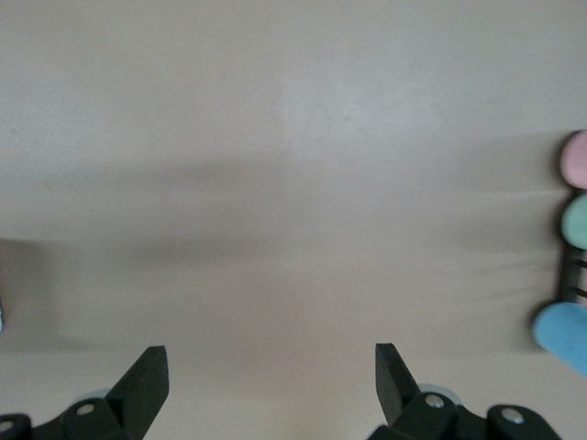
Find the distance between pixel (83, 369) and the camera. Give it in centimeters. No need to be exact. Estimated at 50 centimeters.
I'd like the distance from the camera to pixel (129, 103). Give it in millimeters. The camera is 424 millimeters from pixel (129, 103).
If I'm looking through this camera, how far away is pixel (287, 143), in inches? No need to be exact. The camera is 17 inches from pixel (287, 143).
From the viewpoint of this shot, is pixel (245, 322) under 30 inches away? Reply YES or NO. YES
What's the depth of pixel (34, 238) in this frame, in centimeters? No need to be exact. I'd estimate 46 centimeters.
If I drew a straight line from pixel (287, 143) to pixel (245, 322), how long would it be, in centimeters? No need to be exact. Looks like 25 centimeters.
